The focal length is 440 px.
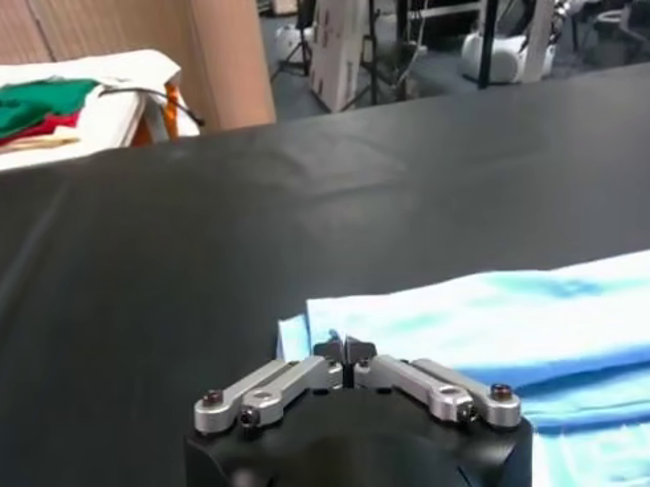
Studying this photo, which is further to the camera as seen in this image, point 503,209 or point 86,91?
point 86,91

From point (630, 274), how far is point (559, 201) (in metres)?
0.11

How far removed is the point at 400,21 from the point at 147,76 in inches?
62.72

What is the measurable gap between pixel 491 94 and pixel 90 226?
1.605ft

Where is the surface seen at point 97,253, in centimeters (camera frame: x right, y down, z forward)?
(-19.4, 0.9, 37.0)

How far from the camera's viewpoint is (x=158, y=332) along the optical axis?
292 mm

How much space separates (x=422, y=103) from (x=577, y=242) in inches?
11.72

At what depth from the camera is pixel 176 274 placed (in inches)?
13.29

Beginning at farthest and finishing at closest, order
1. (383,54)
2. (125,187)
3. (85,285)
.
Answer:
(383,54)
(125,187)
(85,285)

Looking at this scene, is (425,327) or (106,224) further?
(106,224)

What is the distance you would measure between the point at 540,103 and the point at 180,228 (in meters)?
0.44

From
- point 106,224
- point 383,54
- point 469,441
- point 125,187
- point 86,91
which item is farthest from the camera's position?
point 383,54

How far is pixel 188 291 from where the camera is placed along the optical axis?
0.32 metres

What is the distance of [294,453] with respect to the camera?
0.448ft

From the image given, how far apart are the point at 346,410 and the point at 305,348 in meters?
0.11

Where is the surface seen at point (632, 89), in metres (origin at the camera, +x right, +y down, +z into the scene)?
(0.376, -0.188, 0.527)

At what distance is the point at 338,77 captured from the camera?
8.205 feet

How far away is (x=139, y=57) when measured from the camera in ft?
3.10

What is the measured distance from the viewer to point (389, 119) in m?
0.52

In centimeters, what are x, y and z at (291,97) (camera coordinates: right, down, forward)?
(-23.0, -101.9, 303.9)

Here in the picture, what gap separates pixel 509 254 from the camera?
0.32 metres

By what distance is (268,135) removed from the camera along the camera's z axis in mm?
523

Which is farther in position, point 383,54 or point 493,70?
point 493,70
